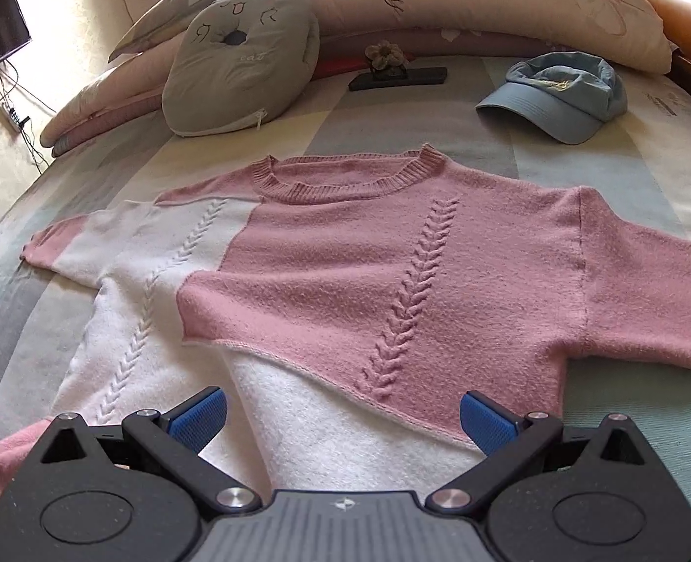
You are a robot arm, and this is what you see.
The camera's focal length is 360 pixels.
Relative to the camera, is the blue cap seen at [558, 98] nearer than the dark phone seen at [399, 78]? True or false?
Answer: true
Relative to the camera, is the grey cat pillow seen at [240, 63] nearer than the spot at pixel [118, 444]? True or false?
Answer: false
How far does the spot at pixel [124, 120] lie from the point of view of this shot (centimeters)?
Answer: 88.7 cm
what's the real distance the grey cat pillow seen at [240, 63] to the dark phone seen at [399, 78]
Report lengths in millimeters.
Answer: 263 mm
